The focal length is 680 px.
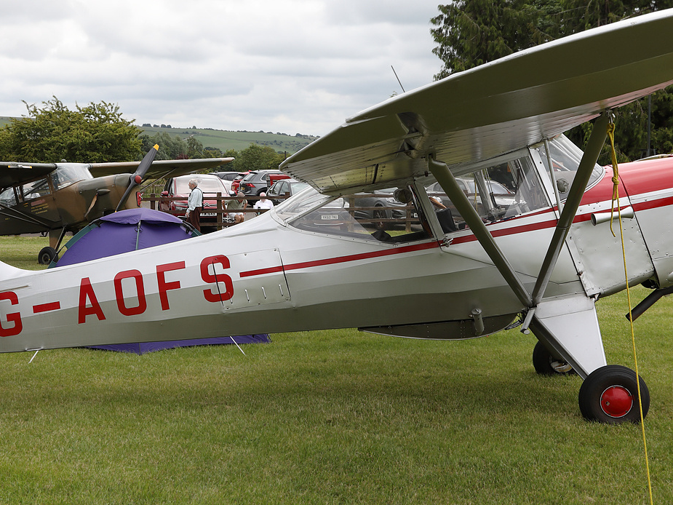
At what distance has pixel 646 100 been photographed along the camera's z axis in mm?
26832

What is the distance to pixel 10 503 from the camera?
12.8 feet

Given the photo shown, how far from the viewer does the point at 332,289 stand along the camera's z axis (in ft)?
18.0

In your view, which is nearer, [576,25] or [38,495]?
[38,495]

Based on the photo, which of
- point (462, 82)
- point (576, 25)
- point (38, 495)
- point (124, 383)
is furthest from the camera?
point (576, 25)

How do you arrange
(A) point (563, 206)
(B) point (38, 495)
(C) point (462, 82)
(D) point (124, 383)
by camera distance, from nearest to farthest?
(C) point (462, 82), (B) point (38, 495), (A) point (563, 206), (D) point (124, 383)

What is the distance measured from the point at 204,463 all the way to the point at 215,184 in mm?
25364

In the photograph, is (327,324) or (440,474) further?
(327,324)

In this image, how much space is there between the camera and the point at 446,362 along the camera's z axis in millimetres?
7490

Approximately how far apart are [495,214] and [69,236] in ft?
55.4

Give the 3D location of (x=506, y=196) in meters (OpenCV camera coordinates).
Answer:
(1.33, -0.44, 5.43)

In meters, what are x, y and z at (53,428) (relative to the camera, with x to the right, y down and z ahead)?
(-2.19, 1.36, 5.20)

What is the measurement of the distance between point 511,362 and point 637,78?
172 inches

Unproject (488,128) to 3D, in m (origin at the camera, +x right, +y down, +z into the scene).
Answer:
(0.95, -0.78, 4.31)

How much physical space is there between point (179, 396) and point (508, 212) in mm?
3279

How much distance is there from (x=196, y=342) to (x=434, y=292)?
12.4ft

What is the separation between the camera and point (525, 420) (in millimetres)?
5434

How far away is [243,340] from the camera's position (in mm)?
8438

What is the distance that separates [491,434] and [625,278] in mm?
1616

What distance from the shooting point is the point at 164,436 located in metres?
5.03

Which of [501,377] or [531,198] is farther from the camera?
[501,377]

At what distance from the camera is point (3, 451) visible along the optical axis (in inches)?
184

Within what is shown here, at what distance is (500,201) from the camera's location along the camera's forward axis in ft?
17.8
